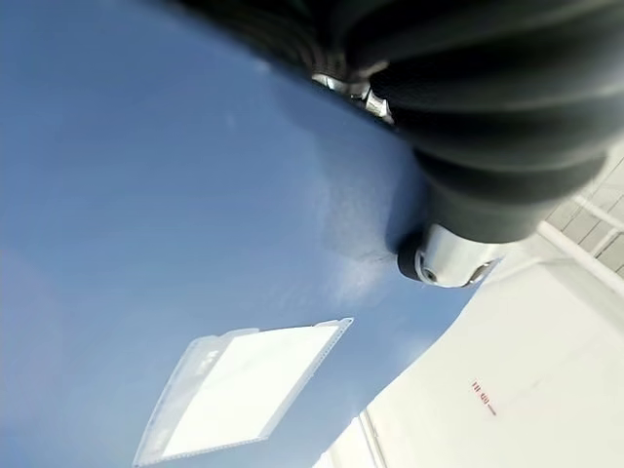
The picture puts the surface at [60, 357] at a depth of 0.096 m.
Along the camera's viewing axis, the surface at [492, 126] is 0.061 m out.
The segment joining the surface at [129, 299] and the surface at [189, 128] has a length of 0.056 m.
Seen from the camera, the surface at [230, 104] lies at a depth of 0.061 m.
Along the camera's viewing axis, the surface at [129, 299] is 0.091 m out.
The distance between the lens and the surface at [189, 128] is 0.063 m.
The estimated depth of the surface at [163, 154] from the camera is 0.066 m.
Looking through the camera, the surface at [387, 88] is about 0.068 m away.
